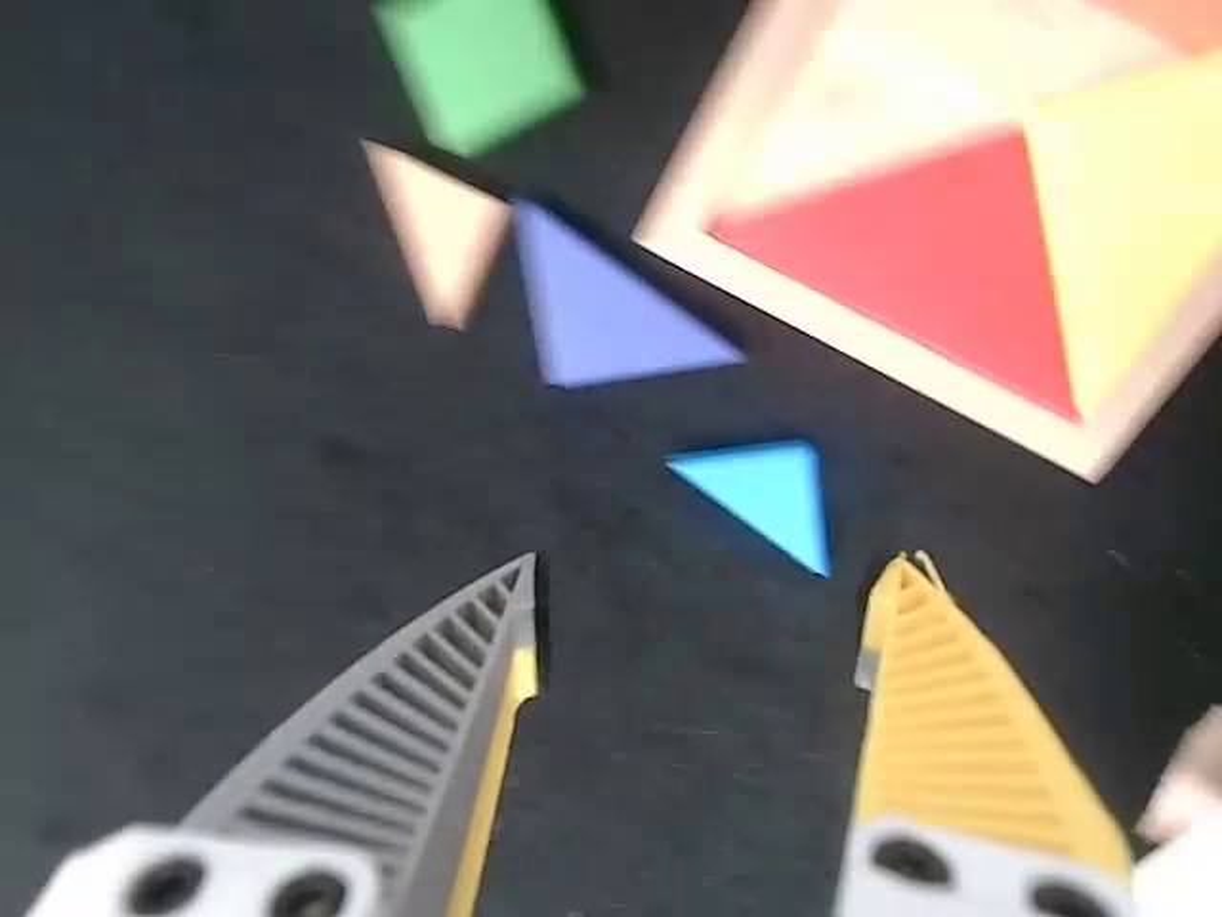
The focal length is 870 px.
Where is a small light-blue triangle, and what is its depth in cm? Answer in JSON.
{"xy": [764, 497], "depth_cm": 21.7}
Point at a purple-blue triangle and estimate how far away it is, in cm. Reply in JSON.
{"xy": [602, 304], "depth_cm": 21.3}
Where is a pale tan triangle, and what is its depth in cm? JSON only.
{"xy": [442, 230], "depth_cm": 21.7}
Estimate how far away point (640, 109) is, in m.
0.206
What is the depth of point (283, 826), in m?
0.079
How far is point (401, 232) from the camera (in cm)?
22.7
